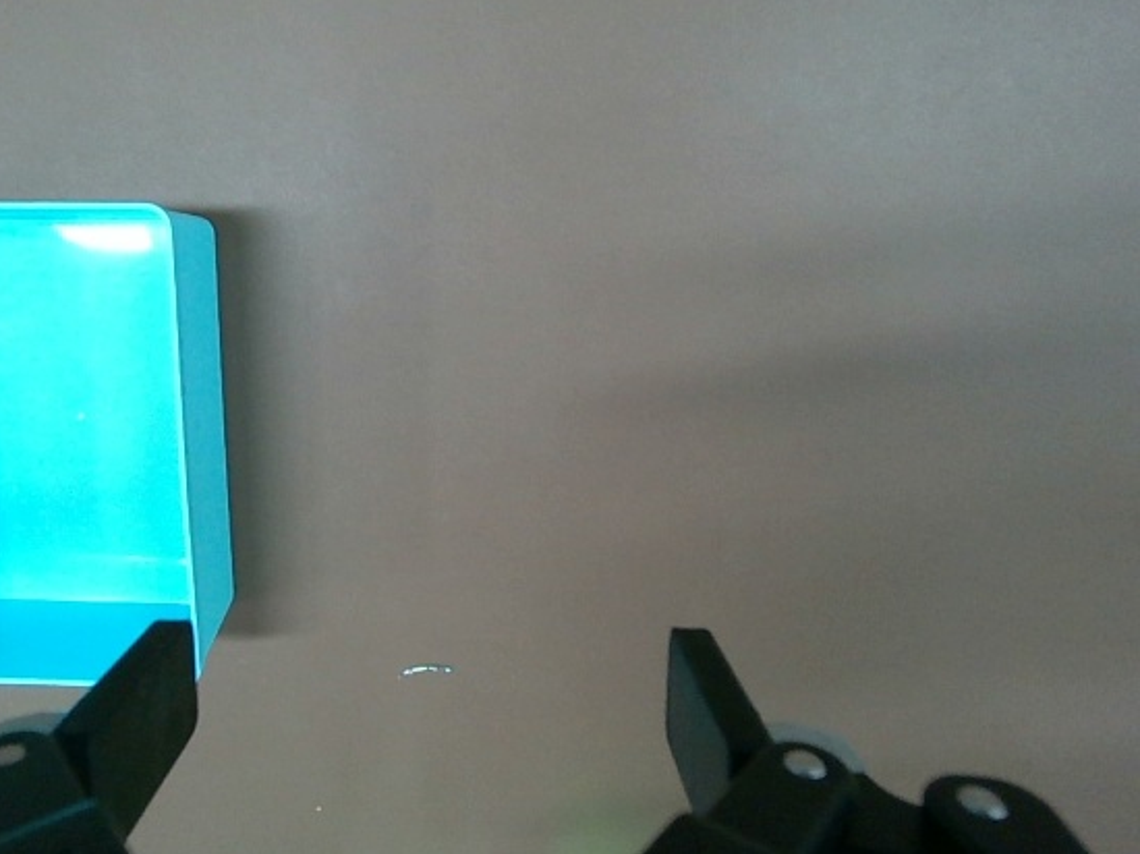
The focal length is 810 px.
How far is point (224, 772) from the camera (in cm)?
66.5
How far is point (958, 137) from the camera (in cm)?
55.0
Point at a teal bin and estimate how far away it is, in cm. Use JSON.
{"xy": [23, 479], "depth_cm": 61.8}
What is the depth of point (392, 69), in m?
0.549
